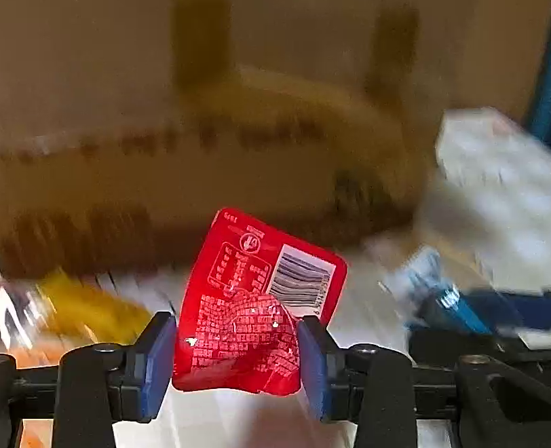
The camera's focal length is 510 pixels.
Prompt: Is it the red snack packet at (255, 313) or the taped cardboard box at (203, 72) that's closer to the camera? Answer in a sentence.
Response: Measured from the camera, the closer of the red snack packet at (255, 313) and the taped cardboard box at (203, 72) is the red snack packet.

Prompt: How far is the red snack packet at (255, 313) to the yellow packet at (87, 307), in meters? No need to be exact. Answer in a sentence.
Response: The real-world distance between the red snack packet at (255, 313) and the yellow packet at (87, 307) is approximately 0.15 m.

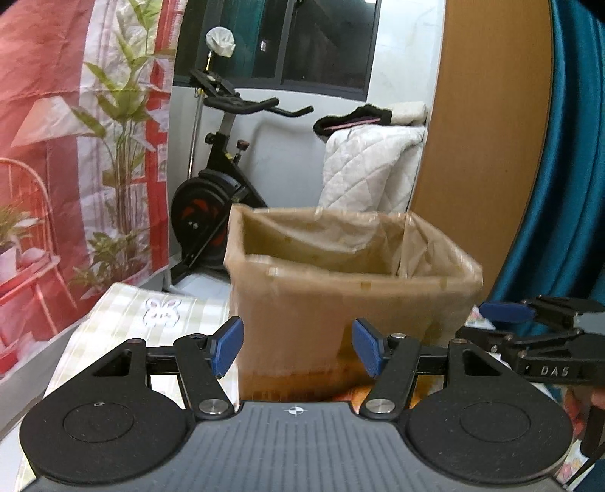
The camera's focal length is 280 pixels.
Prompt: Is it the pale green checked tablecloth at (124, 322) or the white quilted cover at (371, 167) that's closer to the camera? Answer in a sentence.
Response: Measured from the camera, the closer of the pale green checked tablecloth at (124, 322) and the white quilted cover at (371, 167) is the pale green checked tablecloth.

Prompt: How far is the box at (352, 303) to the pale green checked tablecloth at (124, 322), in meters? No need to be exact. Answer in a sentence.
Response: The real-world distance between the box at (352, 303) and the pale green checked tablecloth at (124, 322) is approximately 0.42 m.

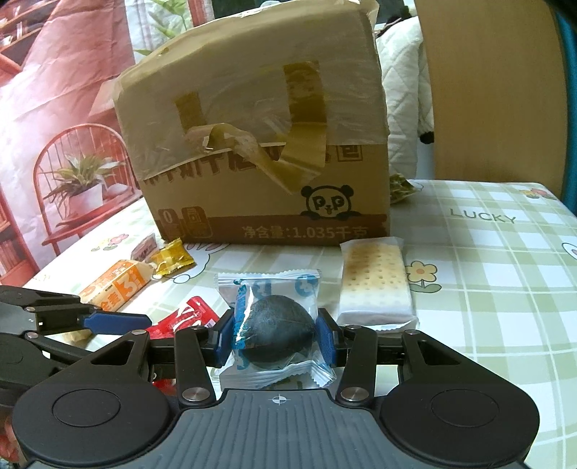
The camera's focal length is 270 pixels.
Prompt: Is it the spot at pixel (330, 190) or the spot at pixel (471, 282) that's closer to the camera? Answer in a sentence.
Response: Measured from the camera, the closer of the spot at pixel (330, 190) and the spot at pixel (471, 282) is the spot at pixel (471, 282).

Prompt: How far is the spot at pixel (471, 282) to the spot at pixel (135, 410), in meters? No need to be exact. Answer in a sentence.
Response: The real-world distance between the spot at pixel (471, 282) and the spot at pixel (135, 410) is approximately 0.23 m.

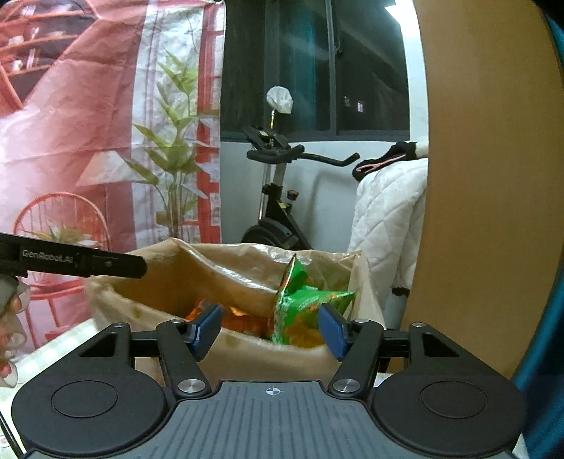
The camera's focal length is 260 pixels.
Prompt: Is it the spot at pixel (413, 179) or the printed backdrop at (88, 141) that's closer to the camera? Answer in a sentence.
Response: Measured from the camera, the closer of the spot at pixel (413, 179) and the printed backdrop at (88, 141) is the spot at pixel (413, 179).

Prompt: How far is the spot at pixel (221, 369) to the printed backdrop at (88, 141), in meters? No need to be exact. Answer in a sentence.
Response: The real-world distance between the spot at pixel (221, 369) and the printed backdrop at (88, 141) is approximately 0.95 m.

